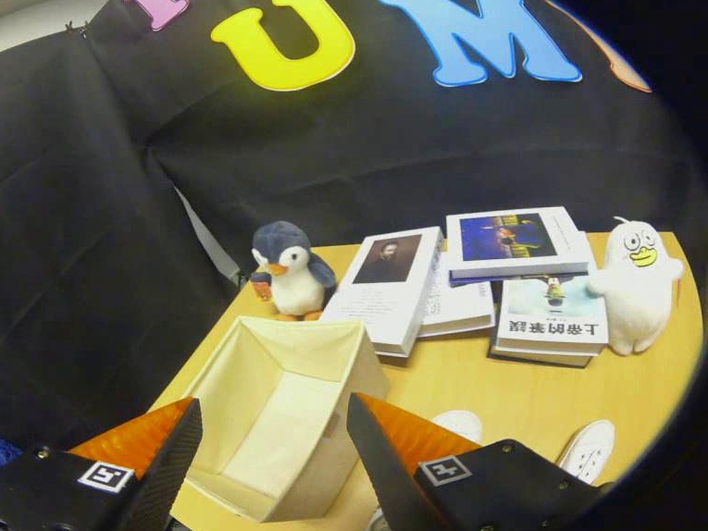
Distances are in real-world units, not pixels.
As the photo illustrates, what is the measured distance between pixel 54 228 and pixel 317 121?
82.4 centimetres

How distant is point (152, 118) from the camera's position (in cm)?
75.1

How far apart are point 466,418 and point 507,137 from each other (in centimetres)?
59.6

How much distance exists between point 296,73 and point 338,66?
106 millimetres

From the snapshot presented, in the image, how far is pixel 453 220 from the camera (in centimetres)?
56.7

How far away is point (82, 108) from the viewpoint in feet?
1.882

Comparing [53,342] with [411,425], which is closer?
[411,425]

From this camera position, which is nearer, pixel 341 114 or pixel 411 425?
pixel 411 425

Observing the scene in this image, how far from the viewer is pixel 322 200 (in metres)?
0.836

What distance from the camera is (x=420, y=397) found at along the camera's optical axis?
1.304 ft

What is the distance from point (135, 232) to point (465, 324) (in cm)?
99.4

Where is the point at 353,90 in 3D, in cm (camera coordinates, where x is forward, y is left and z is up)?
(57.9, -2.8, 44.8)

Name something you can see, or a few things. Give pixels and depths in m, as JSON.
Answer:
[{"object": "box", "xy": [277, 417], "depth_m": 0.428}, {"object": "desk", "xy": [487, 389], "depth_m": 0.370}]

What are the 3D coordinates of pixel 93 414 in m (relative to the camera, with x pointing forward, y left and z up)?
(0.586, 0.798, -0.563)

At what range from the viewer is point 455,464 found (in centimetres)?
7.1

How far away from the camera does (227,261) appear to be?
127.8cm

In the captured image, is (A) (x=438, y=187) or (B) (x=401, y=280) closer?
(B) (x=401, y=280)

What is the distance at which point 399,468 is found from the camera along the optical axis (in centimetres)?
7.9
